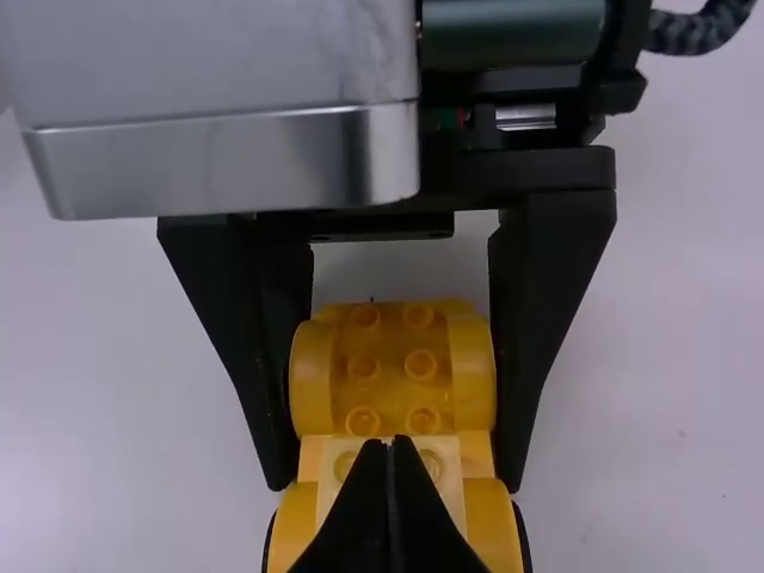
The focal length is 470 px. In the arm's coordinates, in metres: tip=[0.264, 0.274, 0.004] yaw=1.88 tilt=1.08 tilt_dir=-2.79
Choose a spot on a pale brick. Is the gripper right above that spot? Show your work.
Pale brick: at (447, 469)
Where the gripper would land: (399, 507)
Gap right in the image ~ 0.012 m
Gap up in the image ~ 0.000 m
Image right, in the arm's axes = (cos(yaw), sin(yaw)) = (cos(1.88), sin(1.88)) = (-0.304, 0.953)
Image up, in the arm's axes = (-sin(yaw), cos(yaw)) = (-0.953, -0.304)
Move = gap right * image right + gap up * image up = 0.012 * (-0.304, 0.953) + 0.000 * (-0.953, -0.304) = (-0.004, 0.011) m
Goal = tip + move = (0.264, 0.274) + (-0.004, 0.011) = (0.260, 0.285) m
Distance to move = sqrt((-0.004)**2 + 0.011**2) = 0.012 m
Lined up (within 0.02 m)? 0.012 < 0.02, so yes
